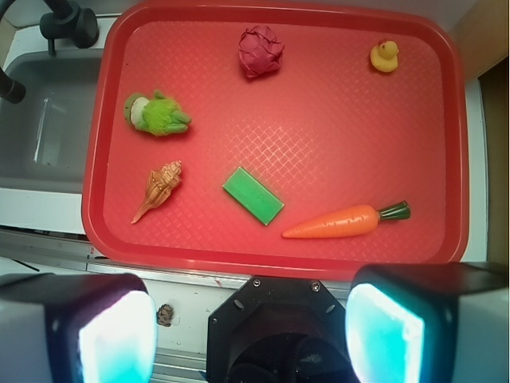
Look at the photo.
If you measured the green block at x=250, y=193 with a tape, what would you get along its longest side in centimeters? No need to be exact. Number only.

6

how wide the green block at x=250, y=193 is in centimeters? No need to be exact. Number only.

3

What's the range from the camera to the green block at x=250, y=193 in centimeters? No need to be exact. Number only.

27

